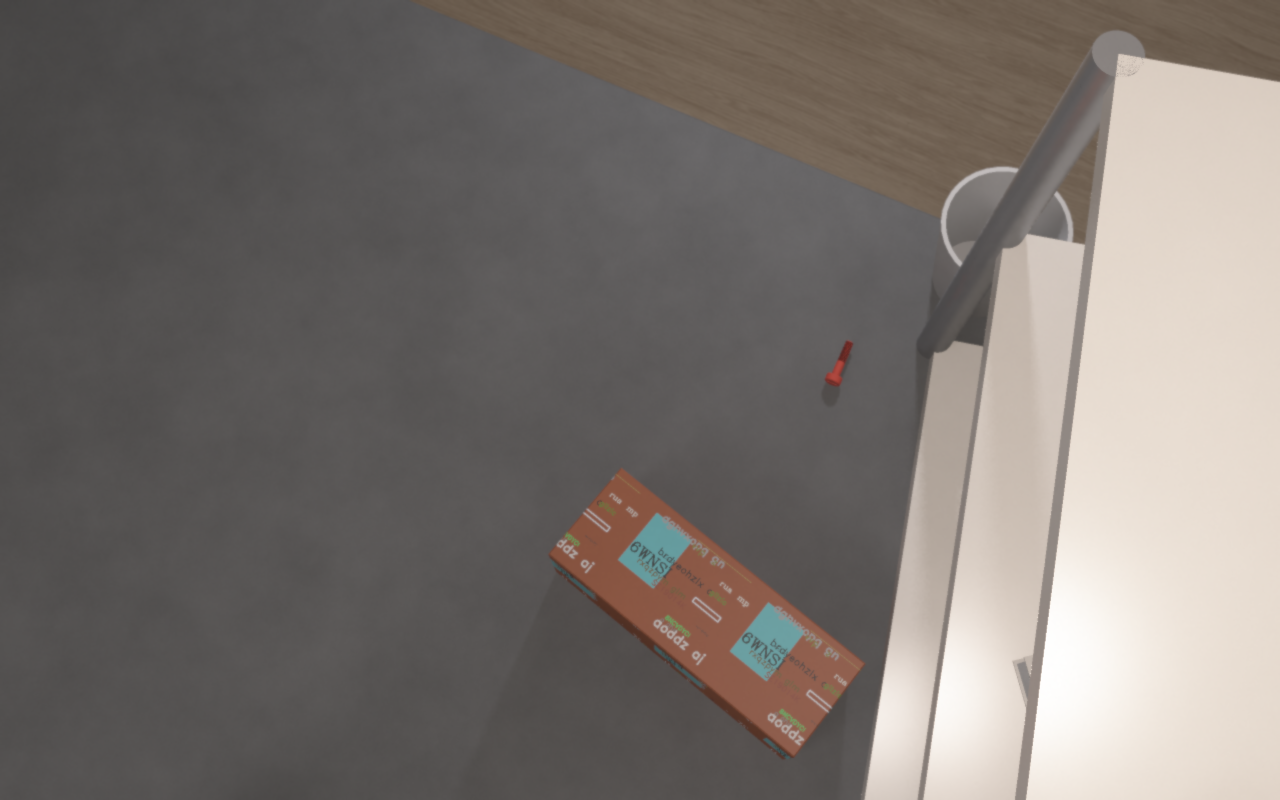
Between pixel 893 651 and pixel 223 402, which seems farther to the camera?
pixel 223 402

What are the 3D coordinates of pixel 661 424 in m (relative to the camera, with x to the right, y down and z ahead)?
(0.015, 0.017, 0.909)

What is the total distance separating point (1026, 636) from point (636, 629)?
24.3cm

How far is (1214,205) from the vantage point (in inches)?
21.07

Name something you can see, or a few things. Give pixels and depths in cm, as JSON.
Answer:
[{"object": "box", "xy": [705, 615], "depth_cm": 80.1}]

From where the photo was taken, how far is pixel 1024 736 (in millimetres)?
492

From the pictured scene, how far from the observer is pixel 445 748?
852 mm

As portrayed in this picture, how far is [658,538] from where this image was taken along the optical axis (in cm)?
81.4

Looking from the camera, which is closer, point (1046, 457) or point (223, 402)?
point (1046, 457)

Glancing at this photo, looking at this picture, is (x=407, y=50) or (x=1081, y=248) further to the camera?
(x=407, y=50)

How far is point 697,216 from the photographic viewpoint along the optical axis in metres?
0.951

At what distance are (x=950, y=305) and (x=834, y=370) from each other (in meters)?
0.109

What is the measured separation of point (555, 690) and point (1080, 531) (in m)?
0.445

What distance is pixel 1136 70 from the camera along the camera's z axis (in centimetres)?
55.2

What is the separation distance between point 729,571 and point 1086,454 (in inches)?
13.11

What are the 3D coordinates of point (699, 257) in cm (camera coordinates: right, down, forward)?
(4.2, -10.1, 94.2)

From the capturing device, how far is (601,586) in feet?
2.647

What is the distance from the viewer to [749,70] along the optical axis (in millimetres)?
1839
